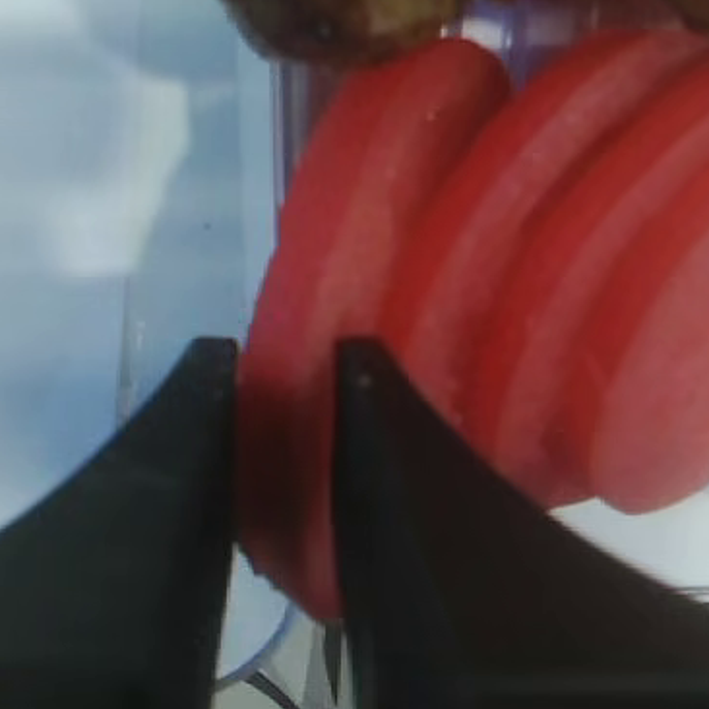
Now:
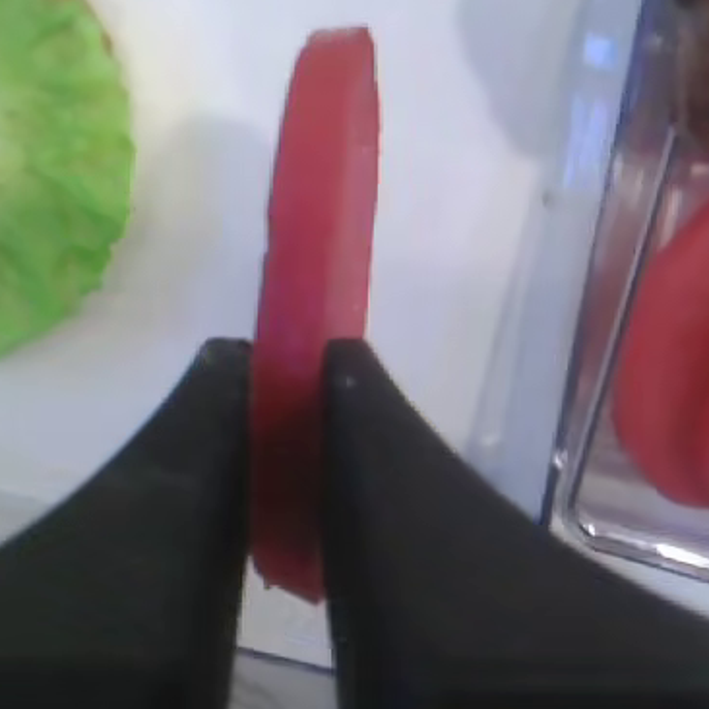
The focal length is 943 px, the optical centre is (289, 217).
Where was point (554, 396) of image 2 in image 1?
hidden
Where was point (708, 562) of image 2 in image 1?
hidden
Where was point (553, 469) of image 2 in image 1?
hidden
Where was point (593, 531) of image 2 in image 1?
hidden
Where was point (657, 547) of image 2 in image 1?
hidden
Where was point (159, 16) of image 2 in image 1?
out of view
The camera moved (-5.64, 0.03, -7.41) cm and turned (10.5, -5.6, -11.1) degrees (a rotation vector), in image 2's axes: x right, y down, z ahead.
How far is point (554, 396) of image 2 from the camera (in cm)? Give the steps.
Same point in image 1: hidden, so can't triangulate
Depth by eye ≈ 24.1 cm
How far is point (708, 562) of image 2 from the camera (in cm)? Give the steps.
Same point in image 1: hidden, so can't triangulate
Depth by eye ≈ 24.5 cm
